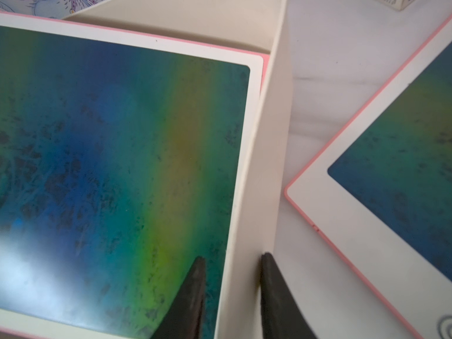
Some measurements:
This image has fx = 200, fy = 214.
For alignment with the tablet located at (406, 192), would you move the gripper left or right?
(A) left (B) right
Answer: B
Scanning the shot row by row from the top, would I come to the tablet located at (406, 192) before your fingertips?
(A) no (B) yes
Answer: B
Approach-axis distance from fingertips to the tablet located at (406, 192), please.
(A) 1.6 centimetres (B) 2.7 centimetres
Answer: B
